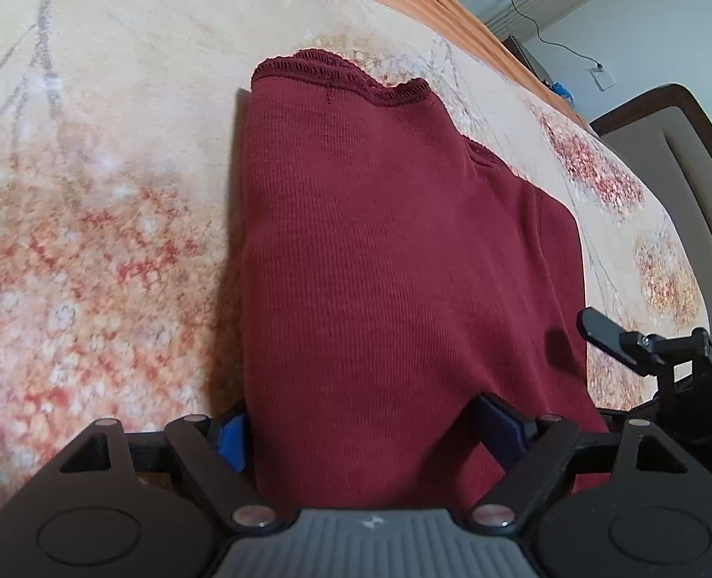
<question>How far off is the floral bedspread at pixel (85, 182) from whoever took this picture?
A. 0.04 m B. 0.09 m C. 0.06 m D. 0.12 m</question>
<answer>D. 0.12 m</answer>
<question>Tell me how far into the scene the folded maroon garment at pixel (403, 259) sits, measured from the camera.
A. 0.06 m B. 0.09 m C. 0.13 m D. 0.04 m</question>
<answer>C. 0.13 m</answer>
<question>distance from the folded maroon garment at pixel (403, 259) to the floral bedspread at pixel (85, 182)?
A. 0.05 m B. 0.03 m C. 0.12 m</question>
<answer>C. 0.12 m</answer>
